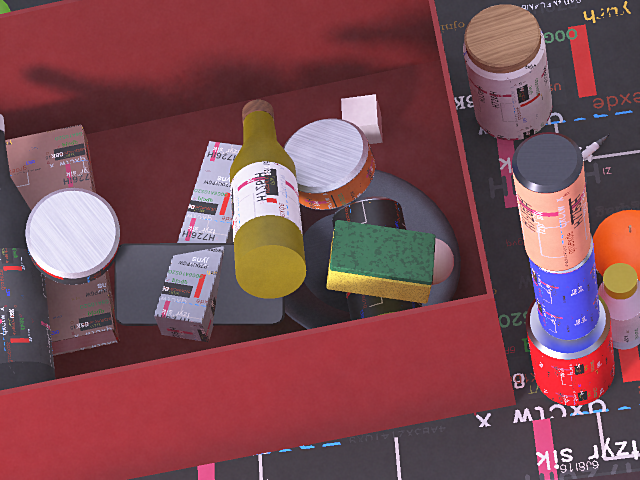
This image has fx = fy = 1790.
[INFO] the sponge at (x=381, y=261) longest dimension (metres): 0.09
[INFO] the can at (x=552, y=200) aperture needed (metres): 0.05
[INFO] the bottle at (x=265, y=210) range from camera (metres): 1.53
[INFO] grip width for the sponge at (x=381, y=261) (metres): 0.06
